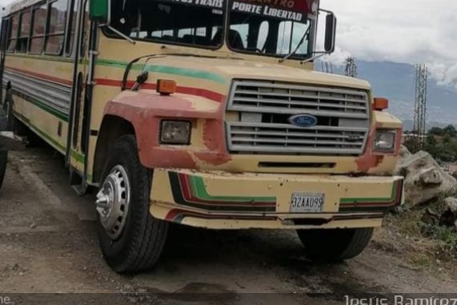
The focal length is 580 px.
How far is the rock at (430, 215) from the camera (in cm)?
698.8
